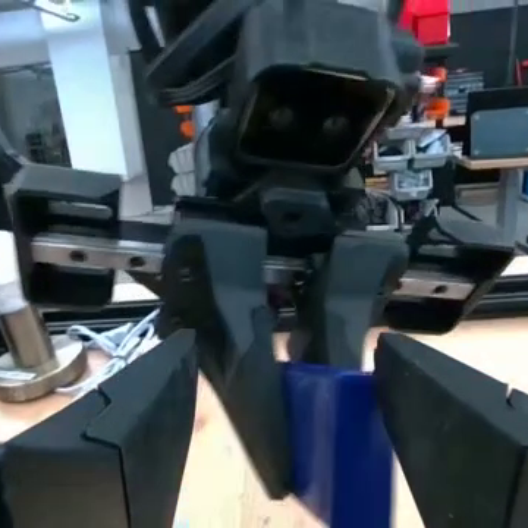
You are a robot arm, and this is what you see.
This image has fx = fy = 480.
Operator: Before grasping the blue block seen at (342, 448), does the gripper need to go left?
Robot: No.
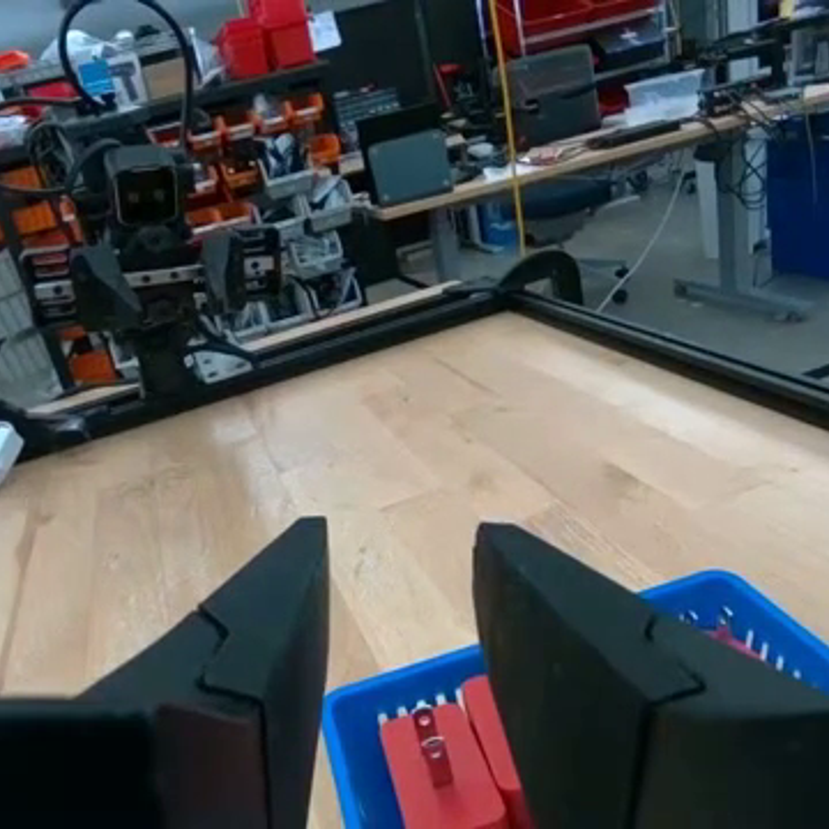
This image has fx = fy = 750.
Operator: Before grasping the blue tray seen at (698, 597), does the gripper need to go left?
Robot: No.
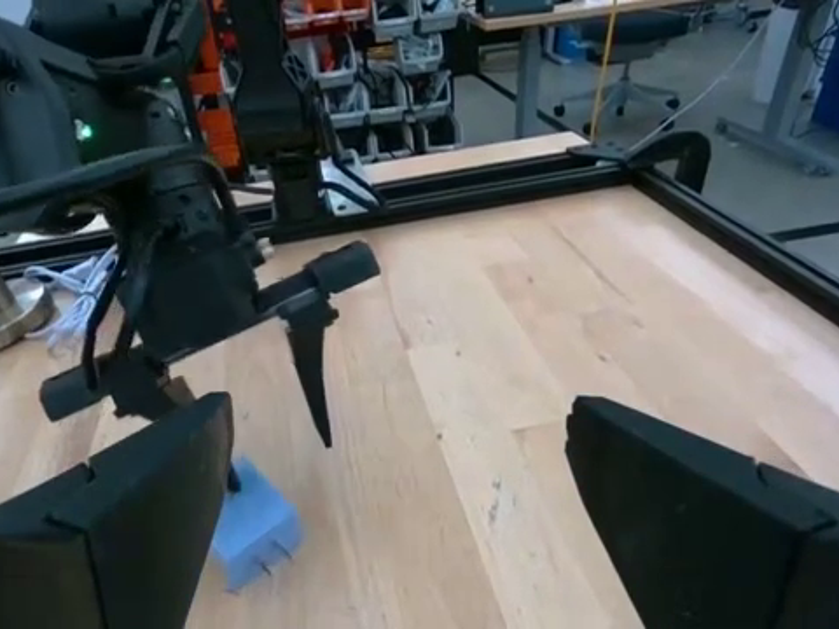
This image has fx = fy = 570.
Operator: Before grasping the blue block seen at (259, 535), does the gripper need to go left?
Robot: Yes.
